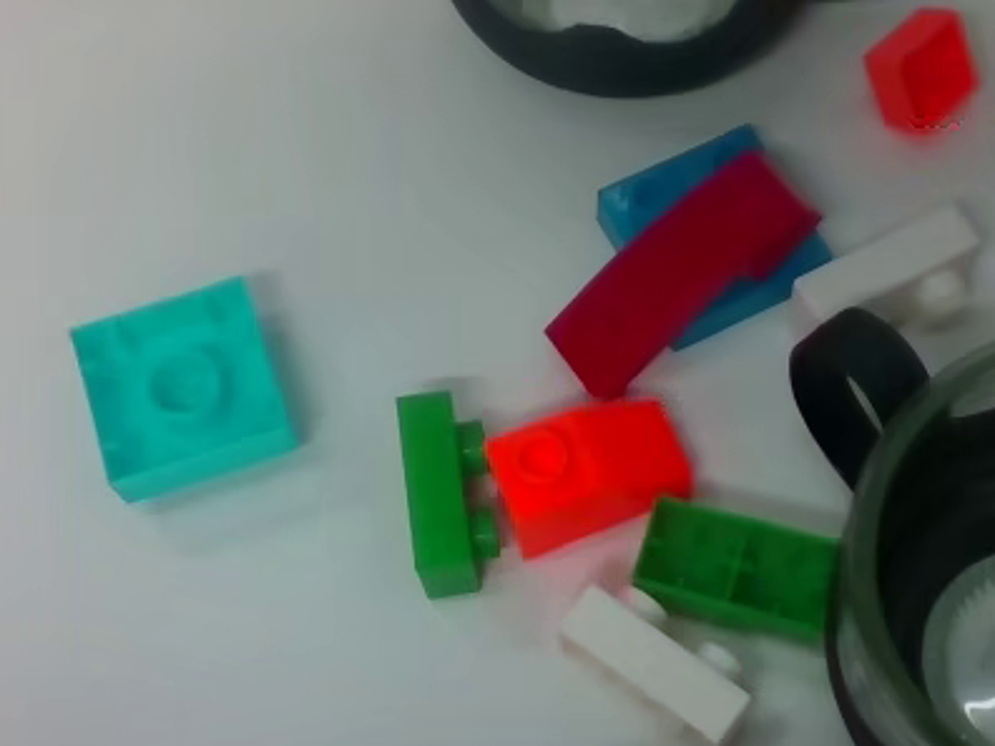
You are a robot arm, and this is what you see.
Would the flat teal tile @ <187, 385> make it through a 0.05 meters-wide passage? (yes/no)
yes

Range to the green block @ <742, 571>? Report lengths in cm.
It's roughly 24.5 centimeters from the lens.

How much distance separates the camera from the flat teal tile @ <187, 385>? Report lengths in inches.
It's roughly 10.3 inches from the lens.

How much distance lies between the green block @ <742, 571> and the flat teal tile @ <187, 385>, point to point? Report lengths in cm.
Estimated: 10.0 centimeters.

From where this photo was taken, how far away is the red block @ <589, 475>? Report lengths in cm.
Somewhere near 24.6 centimeters.

